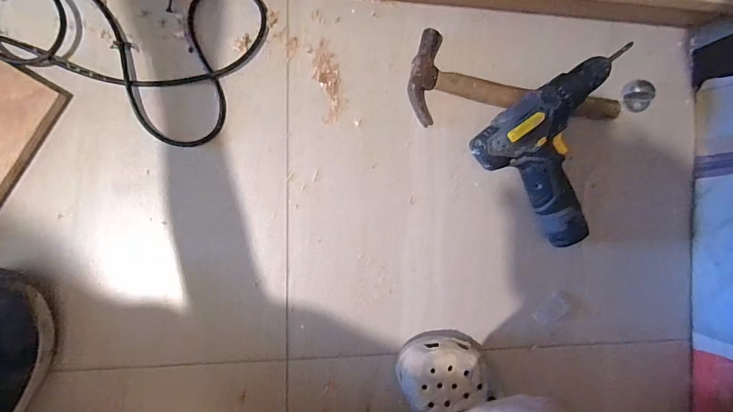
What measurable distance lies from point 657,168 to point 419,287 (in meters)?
0.39

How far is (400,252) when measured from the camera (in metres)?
0.53

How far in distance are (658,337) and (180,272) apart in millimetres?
667

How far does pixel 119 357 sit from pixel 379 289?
32.0 cm

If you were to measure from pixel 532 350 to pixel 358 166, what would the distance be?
0.35 m

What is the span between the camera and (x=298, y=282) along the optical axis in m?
0.51

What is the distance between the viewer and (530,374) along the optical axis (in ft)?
1.77

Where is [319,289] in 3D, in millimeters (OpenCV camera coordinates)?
(-59, 107, 516)

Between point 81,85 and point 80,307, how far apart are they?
255 mm

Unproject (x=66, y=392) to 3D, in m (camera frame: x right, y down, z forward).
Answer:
(-0.348, 0.218, 0.477)

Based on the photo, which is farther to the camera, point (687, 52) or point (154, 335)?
point (687, 52)

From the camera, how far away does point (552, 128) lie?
49.8 cm

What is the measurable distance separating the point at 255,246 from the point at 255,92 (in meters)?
0.19

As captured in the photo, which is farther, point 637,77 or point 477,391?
point 637,77

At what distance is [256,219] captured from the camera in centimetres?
50.5

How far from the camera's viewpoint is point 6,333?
0.43 m

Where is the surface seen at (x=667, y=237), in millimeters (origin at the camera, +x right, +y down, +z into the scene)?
(442, 46, 582)

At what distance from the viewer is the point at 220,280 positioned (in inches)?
19.72

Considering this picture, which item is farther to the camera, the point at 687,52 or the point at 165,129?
the point at 687,52

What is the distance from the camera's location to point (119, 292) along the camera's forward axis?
484 mm

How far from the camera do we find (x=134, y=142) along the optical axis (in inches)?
19.12
